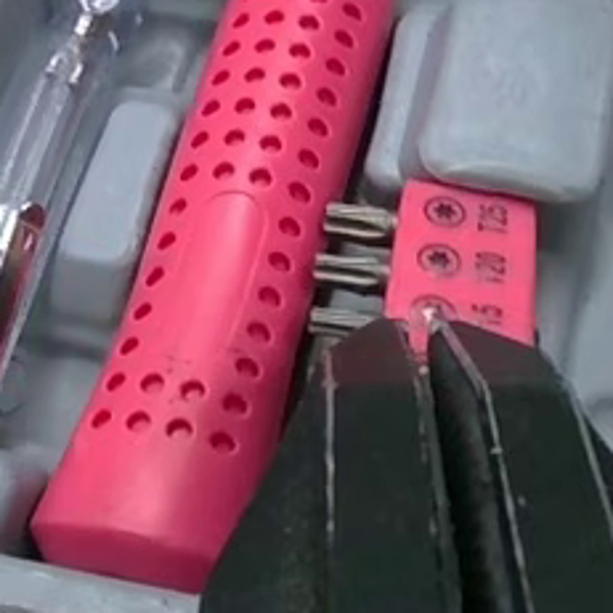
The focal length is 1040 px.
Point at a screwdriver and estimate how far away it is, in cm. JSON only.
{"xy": [173, 441], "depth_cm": 10.4}
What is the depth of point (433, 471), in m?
0.071
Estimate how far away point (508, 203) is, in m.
0.119
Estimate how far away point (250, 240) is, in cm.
11.5
